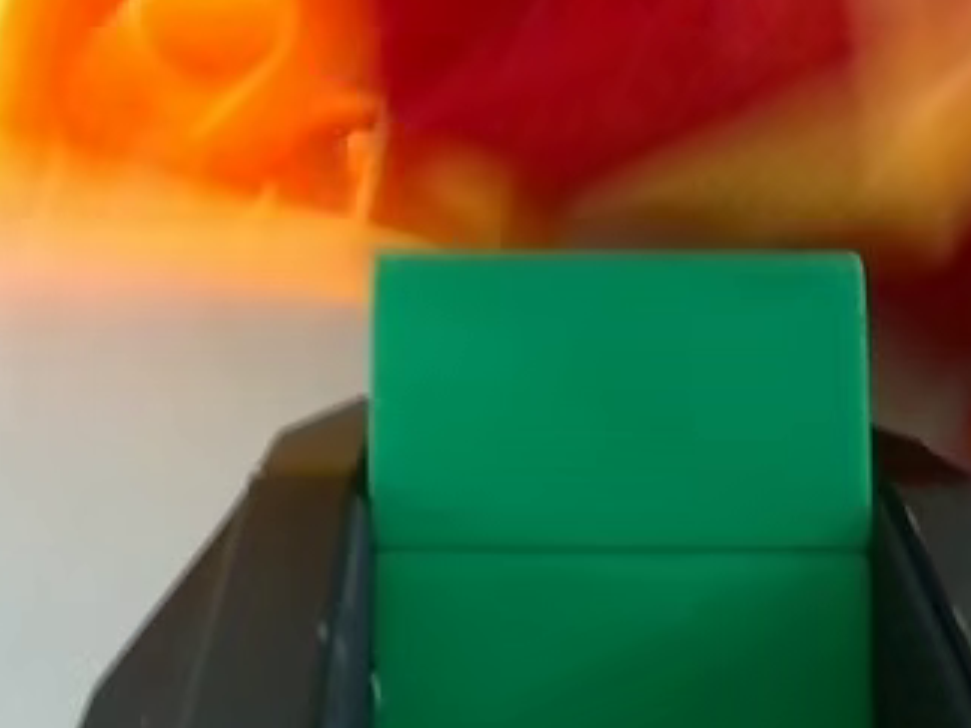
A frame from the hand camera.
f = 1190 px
- How much distance separates the camera from the green block @ (597, 399) (cm)? Use a full sentence.
- The green block @ (597, 399) sits 7.8 cm from the camera.
- Looking at this picture, how long is the green block @ (597, 399) (cm)? Use a full sentence.
- The physical length of the green block @ (597, 399) comes to roughly 3.3 cm.
- Quick check: width of the green block @ (597, 399) (cm)? Use a full sentence.
- The real-world width of the green block @ (597, 399) is close to 2.0 cm.
